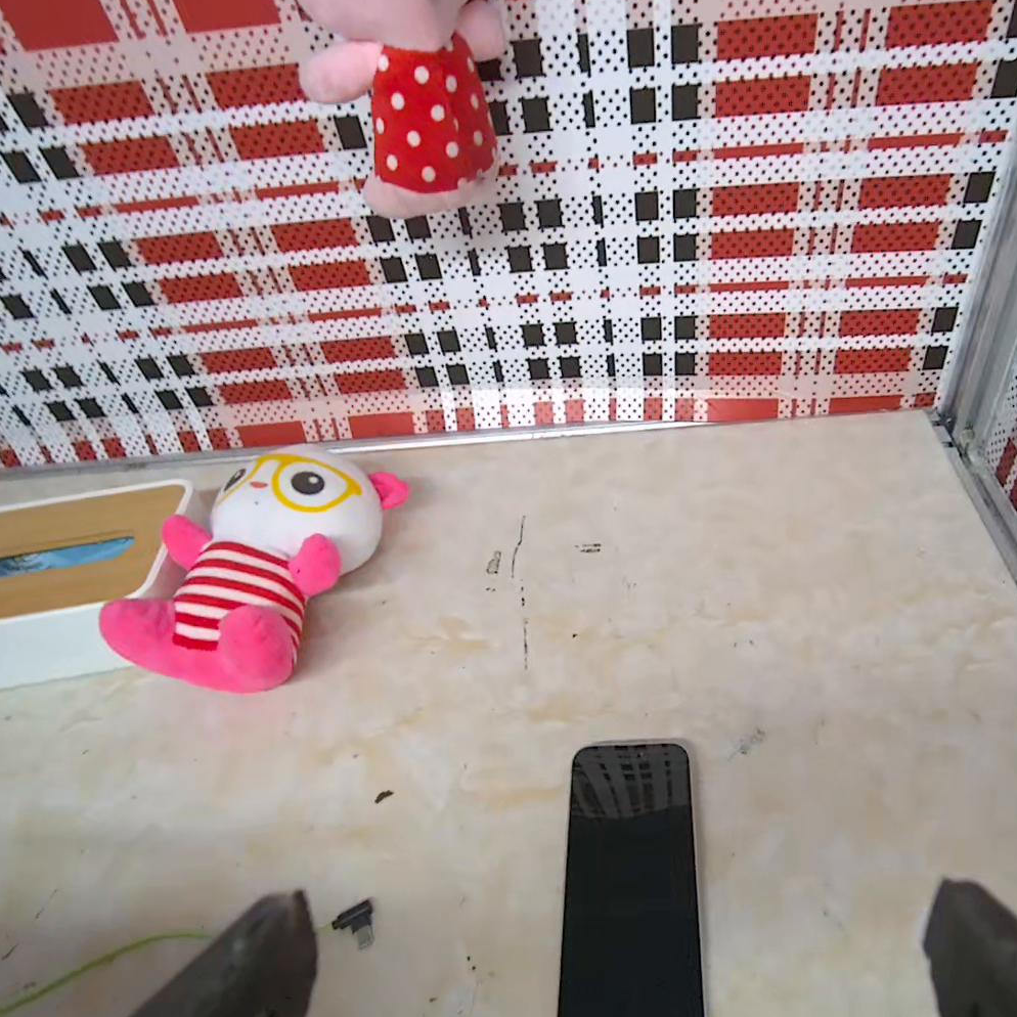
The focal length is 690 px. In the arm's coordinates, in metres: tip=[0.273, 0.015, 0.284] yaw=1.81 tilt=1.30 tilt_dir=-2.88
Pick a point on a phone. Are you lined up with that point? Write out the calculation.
Phone: pixel (628, 980)
Spot straight below the gripper: below the picture
Error right in the picture ≈ -0.014 m
Error up in the picture ≈ 0.084 m
Picture right, in the arm's axes = (cos(yaw), sin(yaw)) = (cos(1.81), sin(1.81)) = (-0.237, 0.972)
Picture up, in the arm's axes = (-sin(yaw), cos(yaw)) = (-0.972, -0.237)
Move = error right · picture right + error up · picture up = -0.014 · (-0.237, 0.972) + 0.084 · (-0.972, -0.237) = (-0.078, -0.034) m
Goal = tip + move = (0.273, 0.015) + (-0.078, -0.034) = (0.195, -0.019) m
Length of the move = √((-0.078)² + (-0.034)²) = 0.085 m
Lined up (within 0.02 m)? 0.085 ≥ 0.02, so no
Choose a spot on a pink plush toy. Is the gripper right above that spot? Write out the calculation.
Pink plush toy: pixel (294, 520)
Spot straight below the gripper: below the picture
Error right in the picture ≈ -0.239 m
Error up in the picture ≈ 0.332 m
Picture right, in the arm's axes = (cos(yaw), sin(yaw)) = (cos(1.81), sin(1.81)) = (-0.237, 0.972)
Picture up, in the arm's axes = (-sin(yaw), cos(yaw)) = (-0.972, -0.237)
Move = error right · picture right + error up · picture up = -0.239 · (-0.237, 0.972) + 0.332 · (-0.972, -0.237) = (-0.266, -0.311) m
Goal = tip + move = (0.273, 0.015) + (-0.266, -0.311) = (0.007, -0.296) m
Length of the move = √((-0.266)² + (-0.311)²) = 0.409 m
Lined up (within 0.02 m)? 0.409 ≥ 0.02, so no
